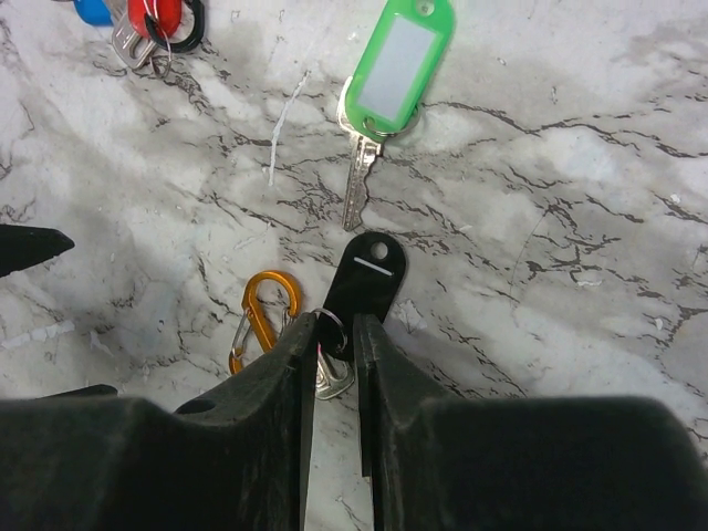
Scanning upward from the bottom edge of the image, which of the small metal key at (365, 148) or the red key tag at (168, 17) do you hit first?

The small metal key

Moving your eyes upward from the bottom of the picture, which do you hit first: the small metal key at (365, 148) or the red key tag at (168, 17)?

The small metal key

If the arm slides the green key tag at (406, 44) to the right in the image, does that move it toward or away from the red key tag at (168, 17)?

Away from

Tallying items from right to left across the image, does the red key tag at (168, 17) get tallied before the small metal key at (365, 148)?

No

